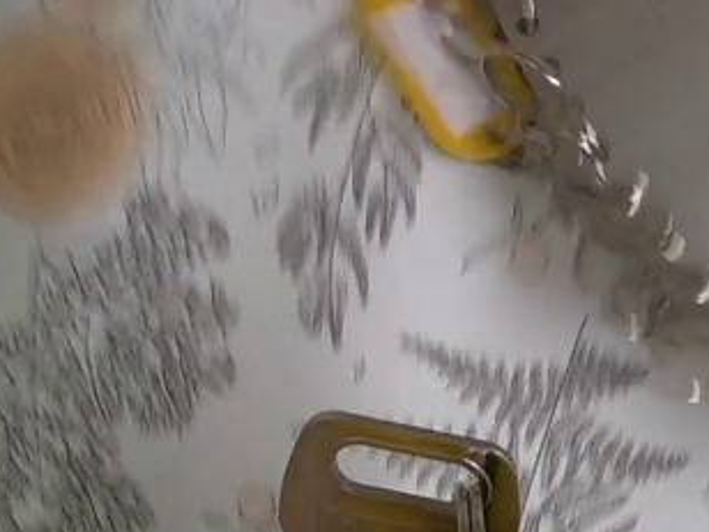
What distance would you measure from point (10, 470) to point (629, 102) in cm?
14.4

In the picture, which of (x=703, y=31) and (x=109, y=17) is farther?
(x=109, y=17)

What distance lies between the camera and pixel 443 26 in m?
0.186

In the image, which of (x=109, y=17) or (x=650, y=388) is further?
(x=109, y=17)

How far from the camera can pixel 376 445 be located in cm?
9.0

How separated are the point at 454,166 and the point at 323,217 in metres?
0.029

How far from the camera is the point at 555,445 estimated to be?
17.5cm

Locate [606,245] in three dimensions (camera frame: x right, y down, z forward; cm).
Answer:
(5.1, -0.4, 17.5)

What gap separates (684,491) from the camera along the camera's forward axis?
0.560 feet

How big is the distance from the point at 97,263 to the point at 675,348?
118 mm

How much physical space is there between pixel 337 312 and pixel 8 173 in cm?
7.5

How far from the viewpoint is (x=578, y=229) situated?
0.178 metres

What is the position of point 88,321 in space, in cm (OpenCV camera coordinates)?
(-5.3, 1.1, 18.9)

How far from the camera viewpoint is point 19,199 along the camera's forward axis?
0.636 ft

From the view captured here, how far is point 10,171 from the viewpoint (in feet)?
0.638

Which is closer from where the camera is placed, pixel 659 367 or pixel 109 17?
pixel 659 367

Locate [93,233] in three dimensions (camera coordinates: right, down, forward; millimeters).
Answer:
(-53, -7, 191)

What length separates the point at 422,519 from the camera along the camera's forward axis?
9.2cm

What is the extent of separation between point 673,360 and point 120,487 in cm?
11.3

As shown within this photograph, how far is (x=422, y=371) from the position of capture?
7.06 inches

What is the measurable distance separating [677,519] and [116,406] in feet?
0.375
